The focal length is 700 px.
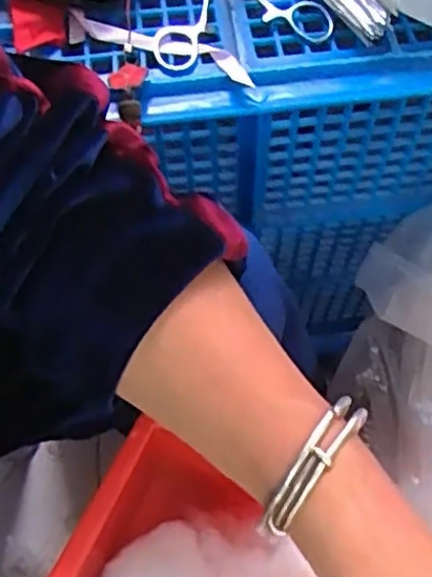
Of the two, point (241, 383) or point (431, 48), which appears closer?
point (241, 383)

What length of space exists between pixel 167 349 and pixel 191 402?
0.024 m

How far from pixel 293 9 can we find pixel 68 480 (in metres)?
0.579

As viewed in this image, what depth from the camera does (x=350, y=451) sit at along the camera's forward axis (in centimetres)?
27.8

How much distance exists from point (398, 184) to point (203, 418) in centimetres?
29.9

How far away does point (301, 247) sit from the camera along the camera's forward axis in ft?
1.942

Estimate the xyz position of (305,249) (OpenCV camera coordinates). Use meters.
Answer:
(0.077, -0.034, 0.599)

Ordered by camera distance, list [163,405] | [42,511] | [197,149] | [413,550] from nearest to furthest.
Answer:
1. [413,550]
2. [163,405]
3. [197,149]
4. [42,511]

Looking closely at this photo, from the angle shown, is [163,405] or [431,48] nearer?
[163,405]

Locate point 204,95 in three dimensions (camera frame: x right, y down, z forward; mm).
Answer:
(-7, -113, 401)

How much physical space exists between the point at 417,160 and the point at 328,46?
12.2 centimetres

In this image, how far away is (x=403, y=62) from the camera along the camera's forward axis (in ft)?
1.354

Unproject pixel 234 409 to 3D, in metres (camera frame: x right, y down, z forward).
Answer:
(0.008, 0.048, 0.290)

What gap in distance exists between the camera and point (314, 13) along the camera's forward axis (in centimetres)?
42.3

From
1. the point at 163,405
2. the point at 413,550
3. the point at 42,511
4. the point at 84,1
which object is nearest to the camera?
the point at 413,550

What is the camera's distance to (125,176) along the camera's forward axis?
13.10 inches

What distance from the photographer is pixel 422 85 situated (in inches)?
16.09

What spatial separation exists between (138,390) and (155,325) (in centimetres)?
3.6

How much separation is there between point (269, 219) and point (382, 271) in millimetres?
93

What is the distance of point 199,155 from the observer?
45.7 centimetres

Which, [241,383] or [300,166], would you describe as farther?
[300,166]

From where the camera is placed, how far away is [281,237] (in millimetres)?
566

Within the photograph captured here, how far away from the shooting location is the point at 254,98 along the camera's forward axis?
0.408 meters
